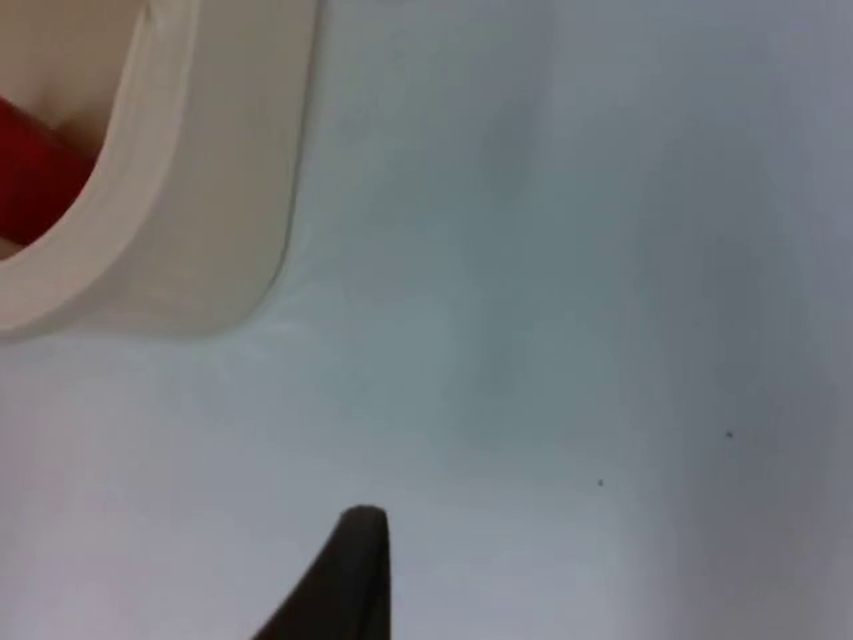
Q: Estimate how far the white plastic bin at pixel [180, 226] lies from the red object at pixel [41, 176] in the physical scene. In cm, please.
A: Approximately 13.4 centimetres
